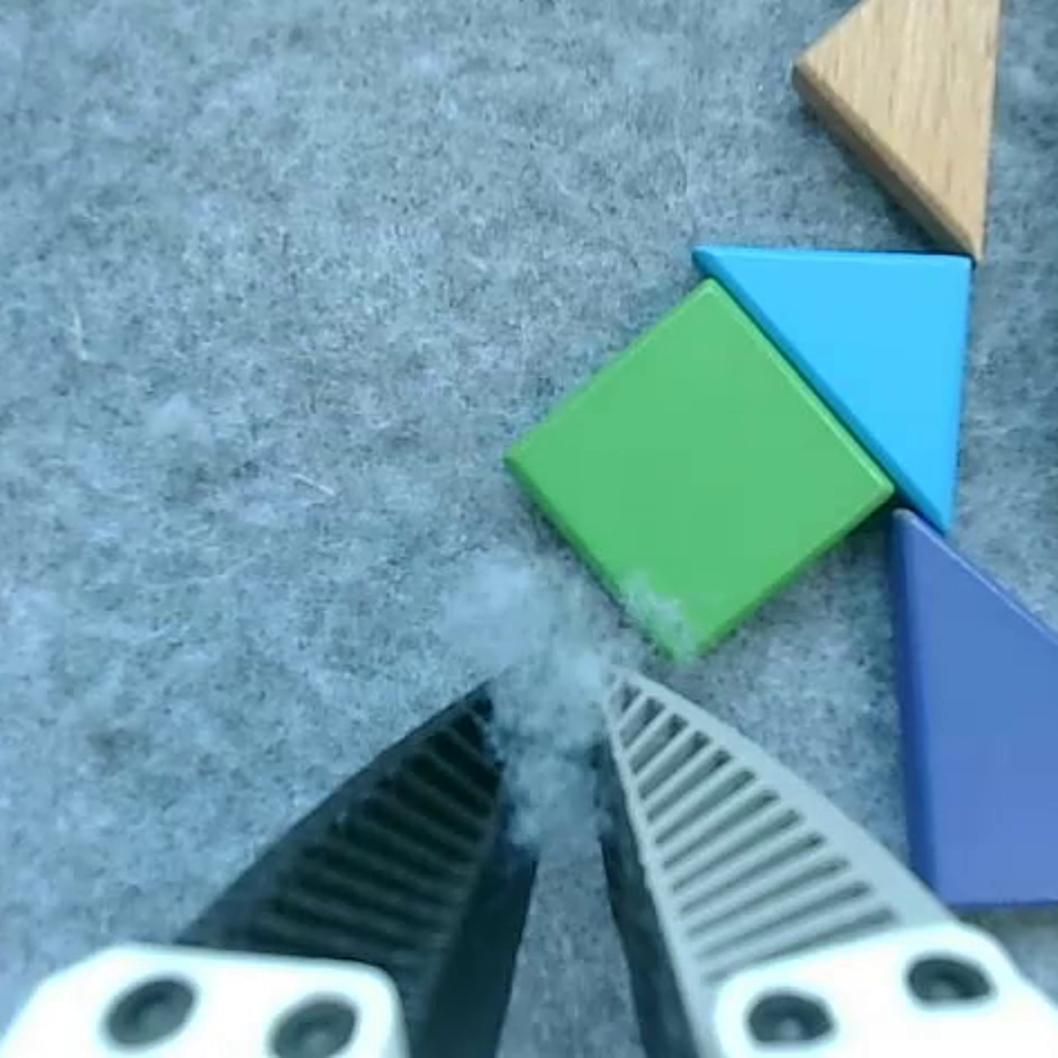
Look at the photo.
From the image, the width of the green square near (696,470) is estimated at 34mm.
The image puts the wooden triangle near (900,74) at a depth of 122mm.
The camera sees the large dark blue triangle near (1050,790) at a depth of 115mm.
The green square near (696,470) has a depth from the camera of 121mm.
